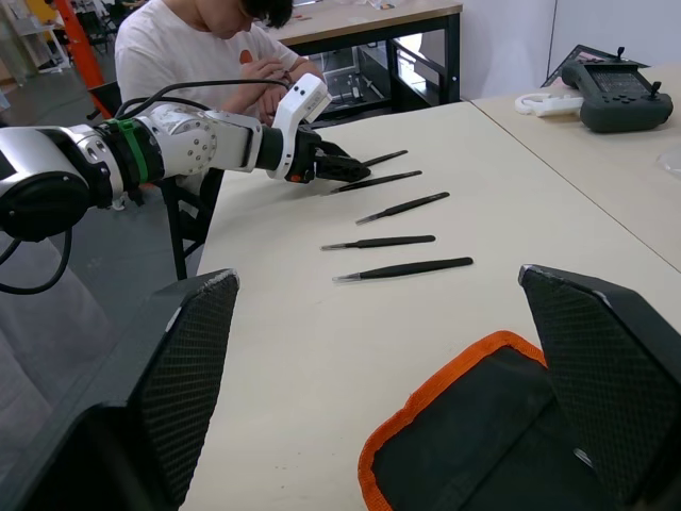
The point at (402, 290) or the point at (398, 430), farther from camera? the point at (402, 290)
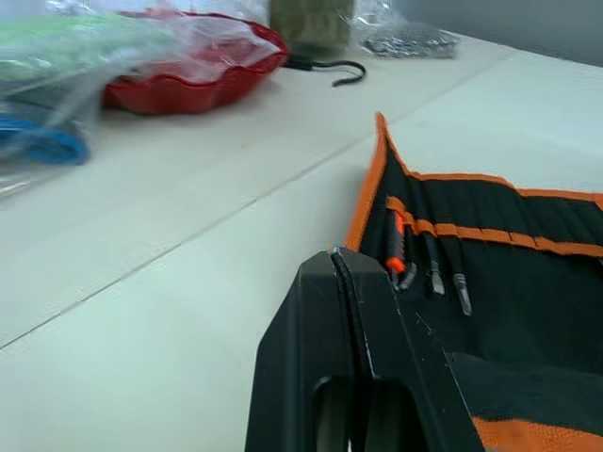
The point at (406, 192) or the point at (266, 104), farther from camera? the point at (266, 104)
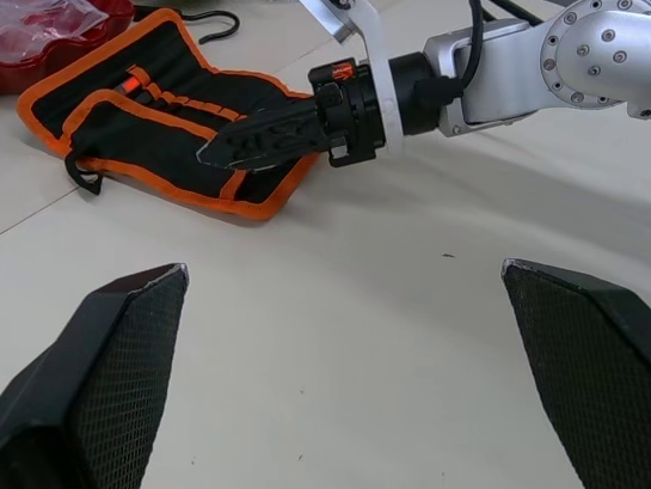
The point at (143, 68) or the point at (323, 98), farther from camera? the point at (143, 68)
